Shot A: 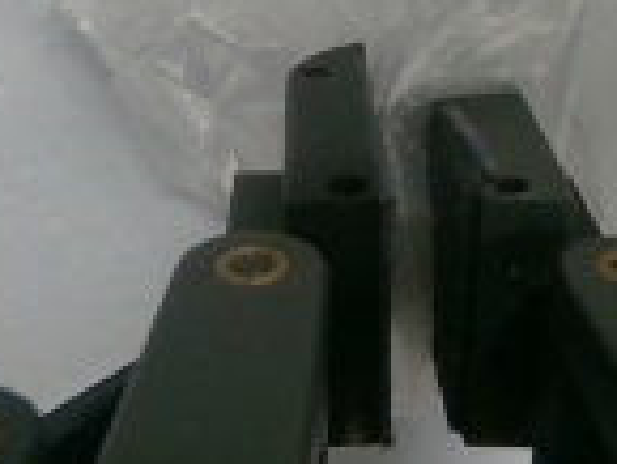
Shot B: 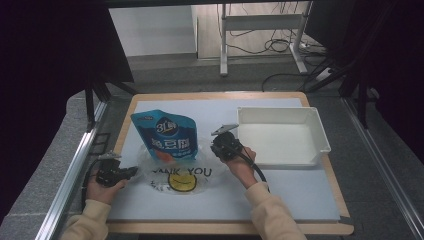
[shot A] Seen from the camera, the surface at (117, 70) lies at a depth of 0.113 m.
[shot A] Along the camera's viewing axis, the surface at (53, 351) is 0.115 m out.
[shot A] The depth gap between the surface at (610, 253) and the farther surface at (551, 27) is 0.026 m.
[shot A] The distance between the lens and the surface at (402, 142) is 0.101 m.
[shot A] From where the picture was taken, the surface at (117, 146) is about 0.121 m away.
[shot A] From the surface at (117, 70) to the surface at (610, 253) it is 0.065 m.
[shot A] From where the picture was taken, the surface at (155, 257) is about 0.122 m away.
